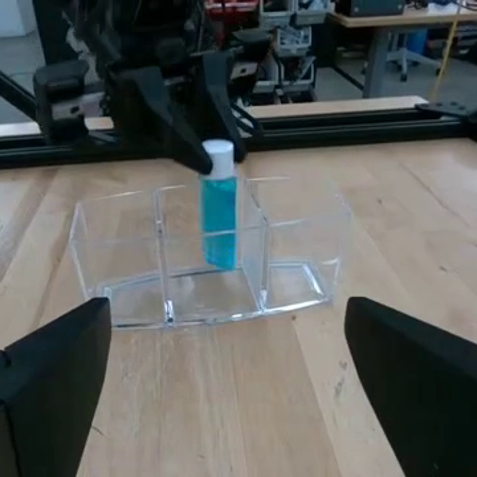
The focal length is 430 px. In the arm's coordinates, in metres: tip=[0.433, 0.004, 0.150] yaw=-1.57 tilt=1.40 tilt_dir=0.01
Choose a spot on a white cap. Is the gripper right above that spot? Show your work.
White cap: pixel (217, 146)
Where the gripper would land: below the image
Error right in the image ~ 0.009 m
Error up in the image ~ 0.186 m
Image right, in the arm's axes = (cos(yaw), sin(yaw)) = (cos(-1.57), sin(-1.57)) = (0.001, -1.000)
Image up, in the arm's axes = (-sin(yaw), cos(yaw)) = (1.000, 0.001)
Move = error right * image right + error up * image up = 0.009 * (0.001, -1.000) + 0.186 * (1.000, 0.001) = (0.186, -0.009) m
Goal = tip + move = (0.433, 0.004) + (0.186, -0.009) = (0.619, -0.005) m
Length of the move = sqrt(0.186**2 + (-0.009)**2) = 0.186 m
Lined up (within 0.02 m)? 0.186 >= 0.02, so no
